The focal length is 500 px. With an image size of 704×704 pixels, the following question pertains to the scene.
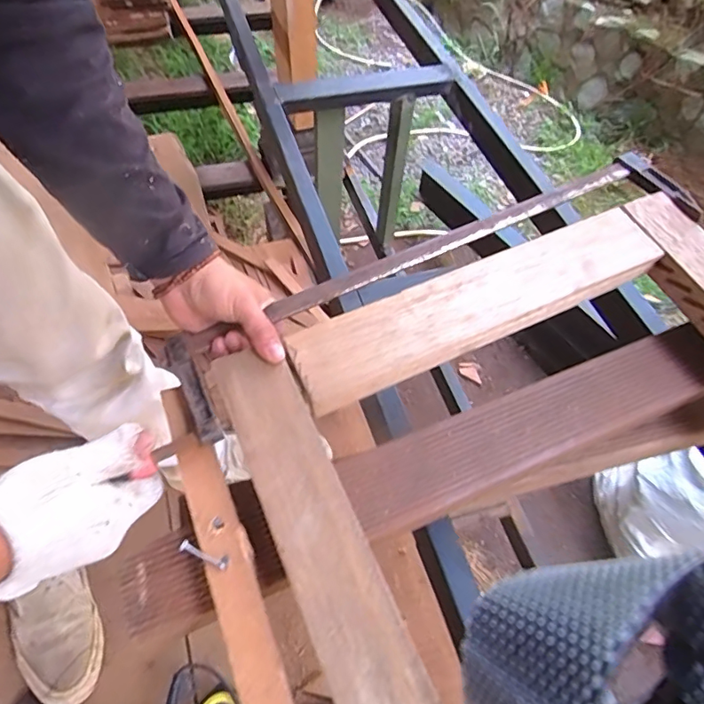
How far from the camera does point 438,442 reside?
45.1cm

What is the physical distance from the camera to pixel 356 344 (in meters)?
0.446

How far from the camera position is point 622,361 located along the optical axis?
0.508 metres

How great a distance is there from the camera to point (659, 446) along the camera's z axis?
1.686 ft

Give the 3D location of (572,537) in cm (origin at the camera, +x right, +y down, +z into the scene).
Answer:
(68.9, 58.1, 158.1)

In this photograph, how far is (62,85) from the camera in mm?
341

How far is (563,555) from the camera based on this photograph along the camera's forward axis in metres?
1.548

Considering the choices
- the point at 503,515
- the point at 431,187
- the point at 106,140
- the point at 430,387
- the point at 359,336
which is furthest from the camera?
the point at 431,187

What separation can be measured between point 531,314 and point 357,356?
17.2cm

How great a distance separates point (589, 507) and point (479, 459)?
4.674 ft

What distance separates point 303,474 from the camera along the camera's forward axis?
0.389 m

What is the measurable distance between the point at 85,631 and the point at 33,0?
0.764 meters

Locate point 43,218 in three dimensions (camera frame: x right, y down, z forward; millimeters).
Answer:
(-287, -124, 468)

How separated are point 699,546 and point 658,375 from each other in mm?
984

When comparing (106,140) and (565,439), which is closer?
(106,140)

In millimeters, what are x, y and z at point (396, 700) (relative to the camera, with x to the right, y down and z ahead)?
(28, 219, 318)

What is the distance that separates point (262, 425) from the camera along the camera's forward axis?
0.406m

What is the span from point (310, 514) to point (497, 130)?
2.494 ft

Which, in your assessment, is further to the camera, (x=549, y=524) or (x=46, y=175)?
(x=549, y=524)

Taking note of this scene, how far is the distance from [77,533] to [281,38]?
44.11 inches

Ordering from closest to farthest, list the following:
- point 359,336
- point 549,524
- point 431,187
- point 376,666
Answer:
point 376,666
point 359,336
point 549,524
point 431,187

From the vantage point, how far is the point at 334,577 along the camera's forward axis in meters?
0.352

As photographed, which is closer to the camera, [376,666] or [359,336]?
[376,666]
